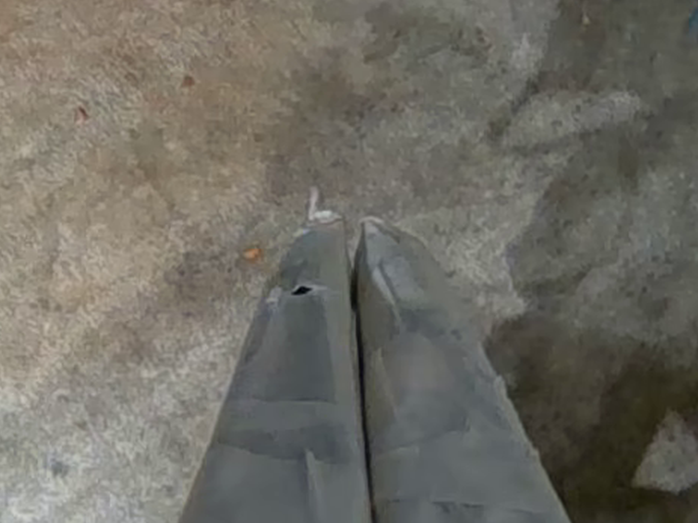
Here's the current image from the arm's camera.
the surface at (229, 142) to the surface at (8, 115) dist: 11.2 centimetres
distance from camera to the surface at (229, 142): 49.1 centimetres
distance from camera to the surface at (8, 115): 47.9 centimetres
